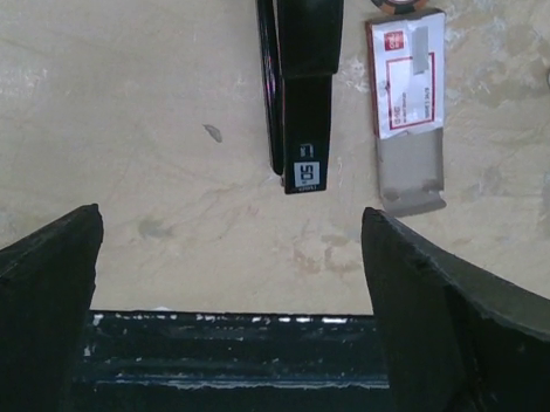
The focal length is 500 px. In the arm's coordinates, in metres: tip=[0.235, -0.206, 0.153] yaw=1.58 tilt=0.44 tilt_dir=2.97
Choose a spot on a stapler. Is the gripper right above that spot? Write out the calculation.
Stapler: at (304, 39)
Spot straight below the gripper: (219, 75)
Gap right in the picture ≈ 0.034 m
Gap up in the picture ≈ 0.035 m
Picture right, in the arm's axes = (cos(yaw), sin(yaw)) = (cos(1.58), sin(1.58)) = (-0.009, 1.000)
Picture up, in the arm's axes = (-sin(yaw), cos(yaw)) = (-1.000, -0.009)
Move = gap right × picture right + gap up × picture up = 0.034 × (-0.009, 1.000) + 0.035 × (-1.000, -0.009) = (-0.035, 0.034) m
New position = tip + move = (0.235, -0.206) + (-0.035, 0.034) = (0.200, -0.172) m
Distance to move = √((-0.035)² + 0.034²) = 0.049 m
Lined up (within 0.02 m)? 0.049 ≥ 0.02, so no
